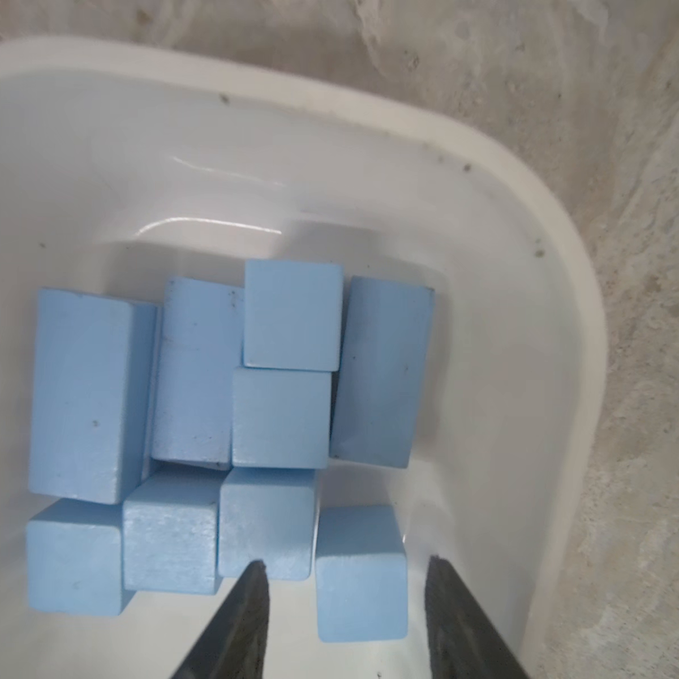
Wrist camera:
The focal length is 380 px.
Input: how far is the blue block at (361,564) off the gripper centerline, left or right? In centimetres, please. Format: JSON Positive means right.
Output: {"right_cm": 0.4}
Input: Which way and how far, on each of its three axes, should the hand travel to reach the white tub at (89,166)? In centimetres, please. Format: JSON Count right and up and forward as positive.
Output: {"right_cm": -7.4, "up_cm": 8.6, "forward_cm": 5.7}
Input: How far is the blue cube at (74,533) displaced sideways from the gripper fingers? In centimetres, please. Format: JSON Use signs: + is right.
Output: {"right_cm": -8.9}
Input: How far ahead of the fingertips is the blue cube at (74,533), measured along the gripper's pointing direction? In centimetres, please. Format: JSON
Output: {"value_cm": 2.3}
